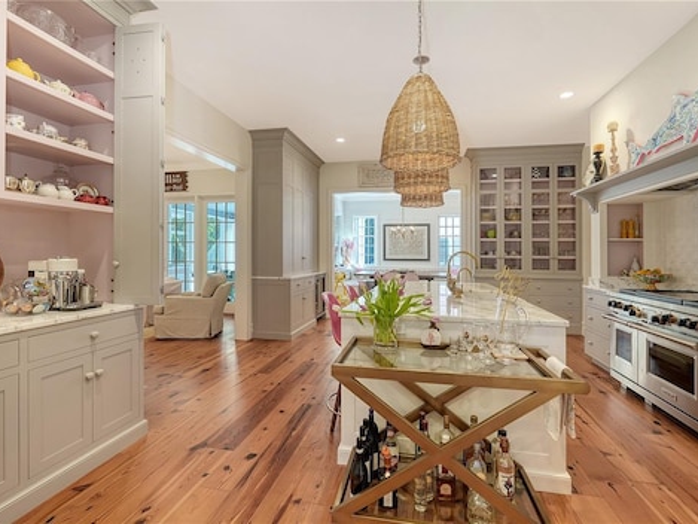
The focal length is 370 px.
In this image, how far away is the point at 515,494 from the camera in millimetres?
1762

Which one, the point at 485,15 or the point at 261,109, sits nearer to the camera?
the point at 485,15

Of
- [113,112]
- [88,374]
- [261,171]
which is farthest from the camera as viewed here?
[261,171]

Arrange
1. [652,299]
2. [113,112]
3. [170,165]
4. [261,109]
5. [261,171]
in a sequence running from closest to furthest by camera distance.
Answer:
1. [113,112]
2. [652,299]
3. [261,109]
4. [261,171]
5. [170,165]

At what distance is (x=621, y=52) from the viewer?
124 inches

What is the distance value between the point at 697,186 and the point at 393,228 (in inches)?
292

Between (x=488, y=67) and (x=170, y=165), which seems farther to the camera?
(x=170, y=165)

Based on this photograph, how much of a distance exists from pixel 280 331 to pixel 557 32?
4.44 metres

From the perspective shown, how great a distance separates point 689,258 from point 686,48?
1.74 m

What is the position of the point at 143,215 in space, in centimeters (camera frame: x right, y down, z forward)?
(-134, -30, 239)

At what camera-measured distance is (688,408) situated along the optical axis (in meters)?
2.46

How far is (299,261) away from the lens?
19.2ft

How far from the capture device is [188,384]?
3389 mm

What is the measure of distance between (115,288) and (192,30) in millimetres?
2024

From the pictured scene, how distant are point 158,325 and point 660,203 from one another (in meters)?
6.15

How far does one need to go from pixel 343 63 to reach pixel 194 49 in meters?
1.26

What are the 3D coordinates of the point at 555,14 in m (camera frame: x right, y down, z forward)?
(1.47, -1.77, 2.62)

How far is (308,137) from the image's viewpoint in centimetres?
547

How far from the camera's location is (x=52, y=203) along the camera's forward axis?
6.72ft

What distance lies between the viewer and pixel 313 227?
21.7 feet

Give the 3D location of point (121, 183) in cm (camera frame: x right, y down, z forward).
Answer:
(-149, -51, 241)

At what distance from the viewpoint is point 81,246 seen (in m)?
2.46

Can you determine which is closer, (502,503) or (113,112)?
(502,503)
